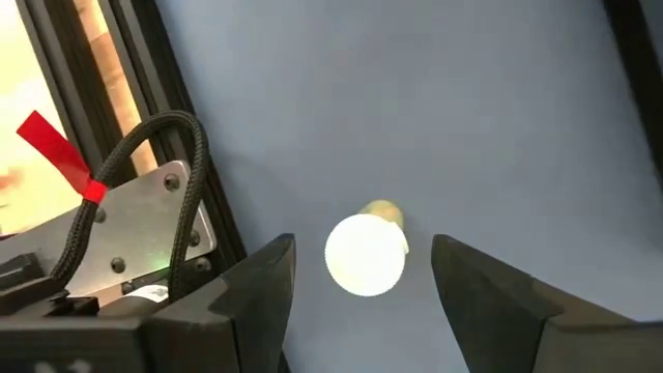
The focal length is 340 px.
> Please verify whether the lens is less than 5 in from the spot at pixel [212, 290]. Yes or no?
Yes.
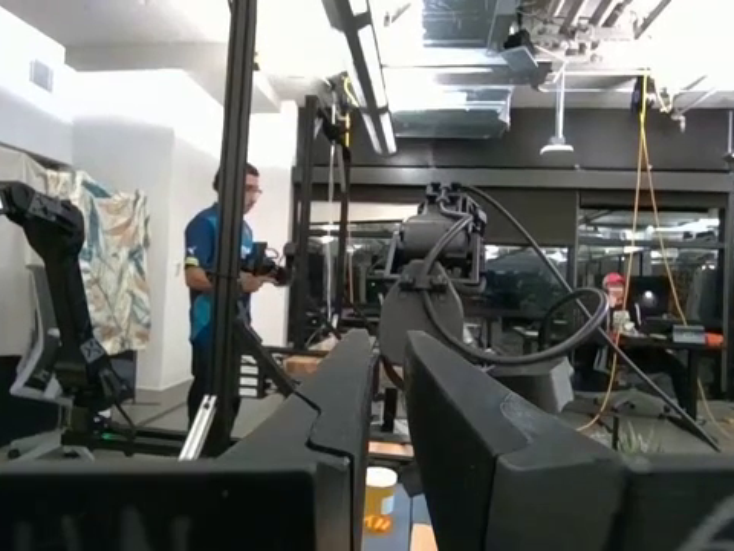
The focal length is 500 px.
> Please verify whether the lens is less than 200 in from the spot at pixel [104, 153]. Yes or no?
Yes.
